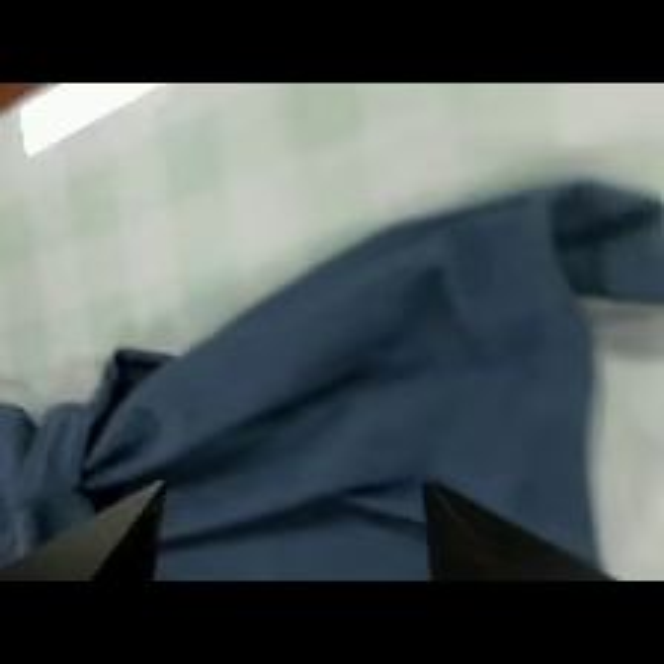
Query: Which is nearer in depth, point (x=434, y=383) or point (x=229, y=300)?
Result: point (x=434, y=383)
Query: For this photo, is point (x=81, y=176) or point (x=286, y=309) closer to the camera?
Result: point (x=286, y=309)
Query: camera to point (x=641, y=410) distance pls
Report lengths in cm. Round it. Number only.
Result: 26
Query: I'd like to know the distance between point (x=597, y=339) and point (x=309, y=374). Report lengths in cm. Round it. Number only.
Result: 12
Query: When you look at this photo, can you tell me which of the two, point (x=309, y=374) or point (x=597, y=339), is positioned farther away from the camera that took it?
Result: point (x=309, y=374)
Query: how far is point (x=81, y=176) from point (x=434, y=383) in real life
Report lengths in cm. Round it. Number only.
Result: 26
